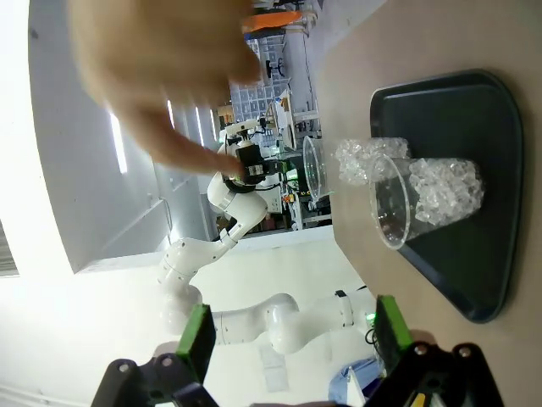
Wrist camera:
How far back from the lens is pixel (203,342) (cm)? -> 11.7 cm.
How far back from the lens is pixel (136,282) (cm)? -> 167.9 cm.
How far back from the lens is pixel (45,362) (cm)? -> 172.5 cm.
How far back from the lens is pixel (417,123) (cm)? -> 43.2 cm.
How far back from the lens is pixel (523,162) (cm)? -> 20.9 cm.
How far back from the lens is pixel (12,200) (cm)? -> 194.7 cm.
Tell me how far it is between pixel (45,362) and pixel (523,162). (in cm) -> 271.2 cm.
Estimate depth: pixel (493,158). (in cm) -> 25.9 cm.
